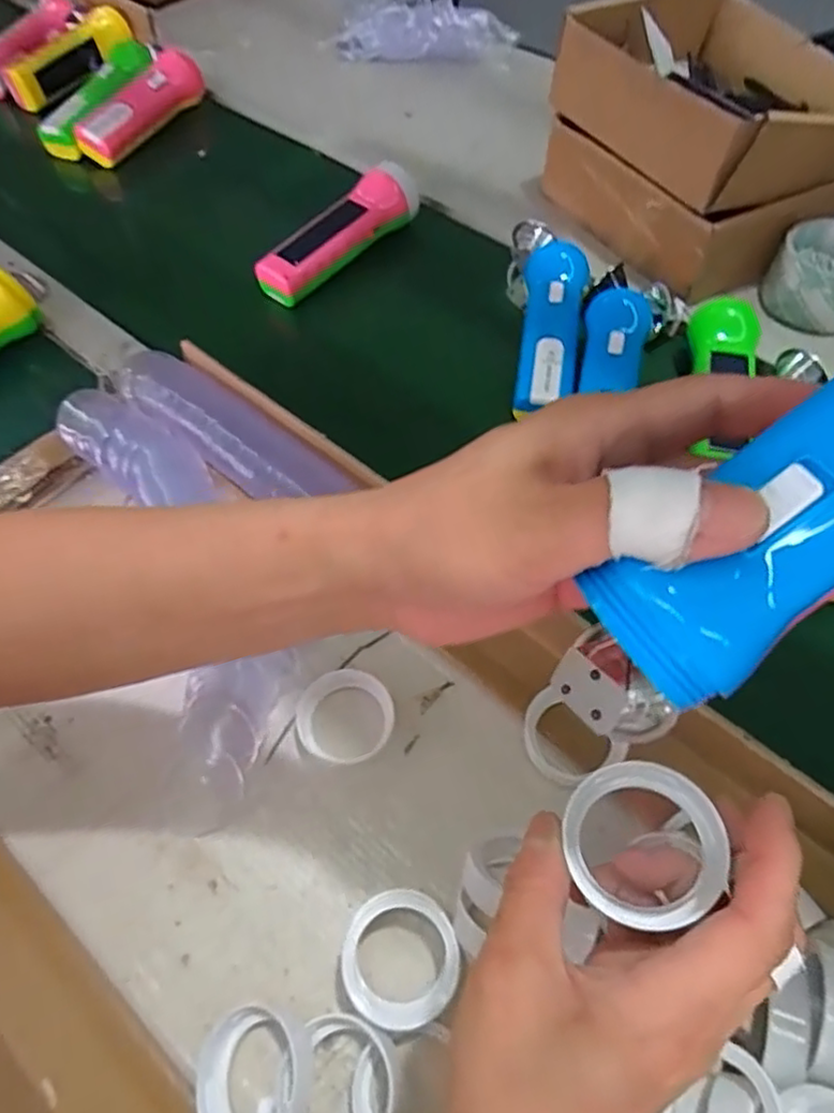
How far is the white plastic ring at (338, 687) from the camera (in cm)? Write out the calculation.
Edges: (294, 718), (395, 718)
Physical size ≈ 5.7 cm
Size in pixels = 395 − 294 = 101 px
Focal length ≈ 690 px
Distance from the camera = focal length × physical size / size in pixels = 690 × 5.7 / 101 = 38.9 cm
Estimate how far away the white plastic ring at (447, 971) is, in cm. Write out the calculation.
Edges: (399, 888), (399, 1035)
Physical size ≈ 6.9 cm
Size in pixels = 1035 − 888 = 147 px
Distance from the camera = focal length × physical size / size in pixels = 690 × 6.9 / 147 = 32.4 cm
